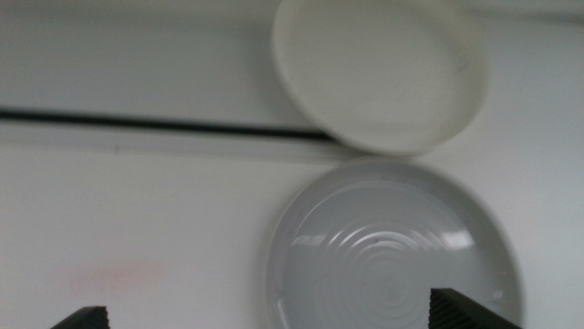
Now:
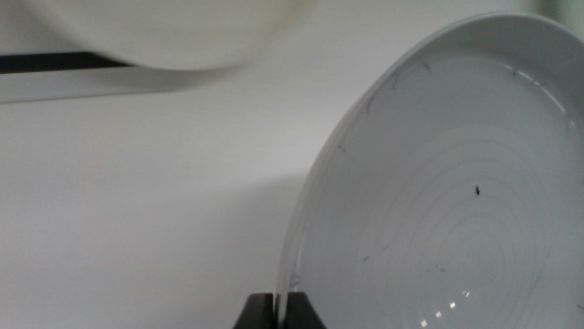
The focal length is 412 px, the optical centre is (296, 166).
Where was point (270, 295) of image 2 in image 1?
on the gripper
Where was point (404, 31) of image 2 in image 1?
out of view
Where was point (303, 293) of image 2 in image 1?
on the gripper
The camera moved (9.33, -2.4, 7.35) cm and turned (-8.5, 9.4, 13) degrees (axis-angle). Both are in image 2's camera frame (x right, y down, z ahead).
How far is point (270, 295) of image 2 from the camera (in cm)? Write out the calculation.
In image 1: it moves with the camera, so can't triangulate
Depth by eye ≈ 9.9 cm
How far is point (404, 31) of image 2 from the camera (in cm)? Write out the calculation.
In image 1: out of view, so can't triangulate
Depth by eye ≈ 29.5 cm
